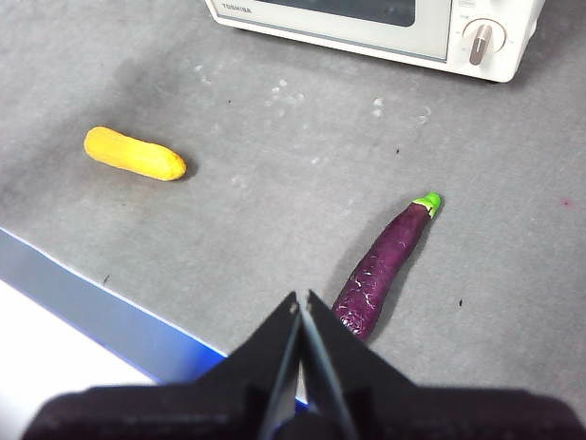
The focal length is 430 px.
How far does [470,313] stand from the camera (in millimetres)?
355

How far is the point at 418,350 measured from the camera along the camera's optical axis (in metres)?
0.352

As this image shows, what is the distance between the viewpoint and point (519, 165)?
0.401 meters

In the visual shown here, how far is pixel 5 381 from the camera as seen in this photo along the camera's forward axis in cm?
42.7

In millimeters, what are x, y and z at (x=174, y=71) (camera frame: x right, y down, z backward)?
(-155, -194, -564)

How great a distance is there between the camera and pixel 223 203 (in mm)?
458

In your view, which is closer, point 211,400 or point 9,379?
point 211,400

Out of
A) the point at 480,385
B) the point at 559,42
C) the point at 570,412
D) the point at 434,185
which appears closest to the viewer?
the point at 570,412

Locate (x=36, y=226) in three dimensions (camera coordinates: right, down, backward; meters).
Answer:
(-0.296, 0.008, -0.503)

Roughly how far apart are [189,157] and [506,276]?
13.80 inches

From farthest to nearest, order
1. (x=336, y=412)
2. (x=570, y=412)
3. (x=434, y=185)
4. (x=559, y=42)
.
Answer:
(x=559, y=42)
(x=434, y=185)
(x=336, y=412)
(x=570, y=412)

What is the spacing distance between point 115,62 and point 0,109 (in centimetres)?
17.8

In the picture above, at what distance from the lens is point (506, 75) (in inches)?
15.96

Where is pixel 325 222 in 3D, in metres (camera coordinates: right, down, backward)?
(0.032, 0.003, -0.422)

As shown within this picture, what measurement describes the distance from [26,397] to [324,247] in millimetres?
319

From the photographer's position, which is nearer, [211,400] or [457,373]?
[211,400]

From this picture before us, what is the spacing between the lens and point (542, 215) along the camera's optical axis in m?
0.376

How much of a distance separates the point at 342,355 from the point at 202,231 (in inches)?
14.73

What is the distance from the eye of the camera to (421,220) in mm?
375

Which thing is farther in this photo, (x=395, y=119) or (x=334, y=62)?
(x=334, y=62)

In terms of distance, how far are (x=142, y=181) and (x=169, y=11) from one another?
0.282 meters

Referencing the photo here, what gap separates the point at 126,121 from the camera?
1.784ft

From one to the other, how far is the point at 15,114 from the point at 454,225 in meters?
0.588
